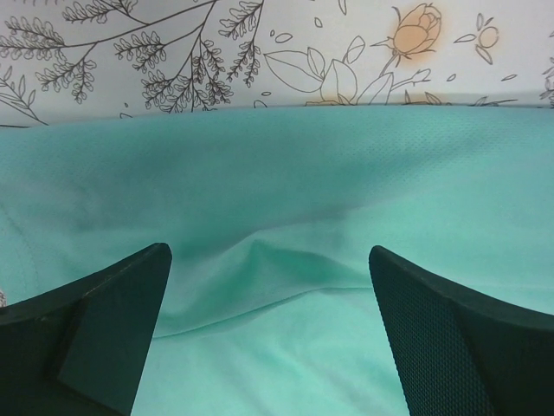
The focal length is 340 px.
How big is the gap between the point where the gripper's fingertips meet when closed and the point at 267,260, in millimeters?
26

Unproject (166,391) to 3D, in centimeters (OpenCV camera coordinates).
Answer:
(-7.0, 12.1, 22.7)

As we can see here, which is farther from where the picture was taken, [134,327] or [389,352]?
[389,352]

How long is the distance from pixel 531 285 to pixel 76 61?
26.0cm

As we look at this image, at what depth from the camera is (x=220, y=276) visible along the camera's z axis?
176 millimetres

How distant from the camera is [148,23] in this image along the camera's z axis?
125mm

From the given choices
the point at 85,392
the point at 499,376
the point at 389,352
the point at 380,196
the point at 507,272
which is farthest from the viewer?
the point at 389,352

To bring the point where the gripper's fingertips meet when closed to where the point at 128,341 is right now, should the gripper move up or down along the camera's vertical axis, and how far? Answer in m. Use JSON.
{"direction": "down", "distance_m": 0.024}

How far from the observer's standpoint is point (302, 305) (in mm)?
194

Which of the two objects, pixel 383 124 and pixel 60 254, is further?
pixel 60 254

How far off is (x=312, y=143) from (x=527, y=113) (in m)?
0.097

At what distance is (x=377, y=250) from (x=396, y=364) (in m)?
0.044

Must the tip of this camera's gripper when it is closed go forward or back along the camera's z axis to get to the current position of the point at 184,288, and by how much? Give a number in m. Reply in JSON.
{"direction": "forward", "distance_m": 0.028}

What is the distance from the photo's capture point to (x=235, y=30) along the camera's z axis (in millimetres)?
128

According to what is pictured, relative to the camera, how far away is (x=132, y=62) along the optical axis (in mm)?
131

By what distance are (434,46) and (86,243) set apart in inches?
7.01

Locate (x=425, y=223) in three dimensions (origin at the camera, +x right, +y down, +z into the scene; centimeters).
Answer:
(8.0, 0.6, 17.3)

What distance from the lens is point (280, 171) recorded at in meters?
0.153

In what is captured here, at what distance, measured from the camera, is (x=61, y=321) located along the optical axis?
0.074 m

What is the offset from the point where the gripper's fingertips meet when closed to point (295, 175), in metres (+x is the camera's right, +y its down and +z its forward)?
(0.013, -0.034, 0.005)

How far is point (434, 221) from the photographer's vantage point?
0.173 m

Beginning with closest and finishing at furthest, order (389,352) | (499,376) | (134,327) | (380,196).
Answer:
1. (499,376)
2. (134,327)
3. (380,196)
4. (389,352)

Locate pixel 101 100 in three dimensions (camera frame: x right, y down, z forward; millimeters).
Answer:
(-69, -45, 138)

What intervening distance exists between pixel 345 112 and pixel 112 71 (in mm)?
96

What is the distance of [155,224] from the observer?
0.162 meters

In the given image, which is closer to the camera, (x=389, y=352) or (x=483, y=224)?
(x=483, y=224)

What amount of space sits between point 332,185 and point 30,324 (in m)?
0.124
